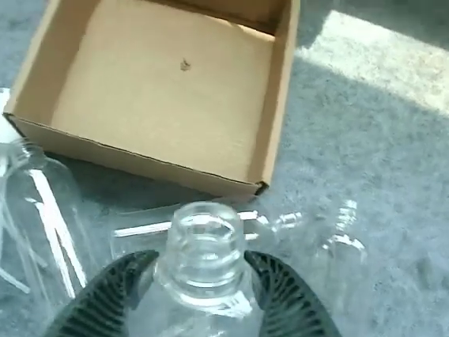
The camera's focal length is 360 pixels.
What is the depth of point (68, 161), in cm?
23.4
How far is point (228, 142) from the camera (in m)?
0.250
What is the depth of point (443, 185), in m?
0.260
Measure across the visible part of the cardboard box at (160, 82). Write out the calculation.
Actual span ~ 15.3 cm
Edge pixels: (24, 62), (285, 101)
Span in the image = sqrt((285 - 24)**2 + (101 - 62)**2) = 264 px
